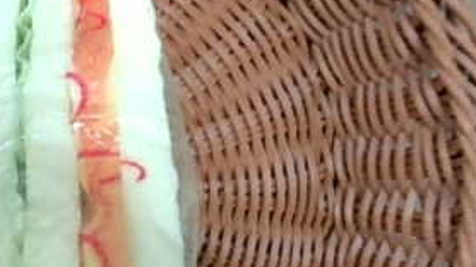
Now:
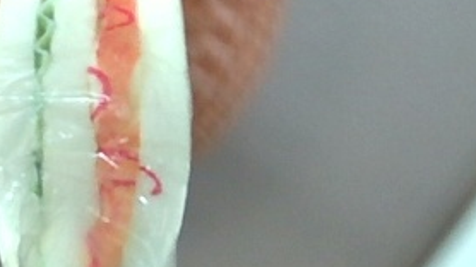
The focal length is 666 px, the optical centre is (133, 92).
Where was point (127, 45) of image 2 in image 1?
moved
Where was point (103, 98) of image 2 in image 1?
moved
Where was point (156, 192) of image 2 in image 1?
moved
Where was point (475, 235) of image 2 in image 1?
out of view
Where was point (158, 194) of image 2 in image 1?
moved
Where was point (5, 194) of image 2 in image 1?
moved
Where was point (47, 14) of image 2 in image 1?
moved
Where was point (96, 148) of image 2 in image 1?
moved
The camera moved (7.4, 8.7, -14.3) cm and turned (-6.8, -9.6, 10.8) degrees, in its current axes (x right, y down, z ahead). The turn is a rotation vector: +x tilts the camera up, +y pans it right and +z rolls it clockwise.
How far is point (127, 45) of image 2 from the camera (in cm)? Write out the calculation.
Same point in image 1: it moved, so can't triangulate
Depth by eye ≈ 17.3 cm
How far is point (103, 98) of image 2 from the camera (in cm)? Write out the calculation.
Same point in image 1: it moved, so can't triangulate
Depth by eye ≈ 16.6 cm
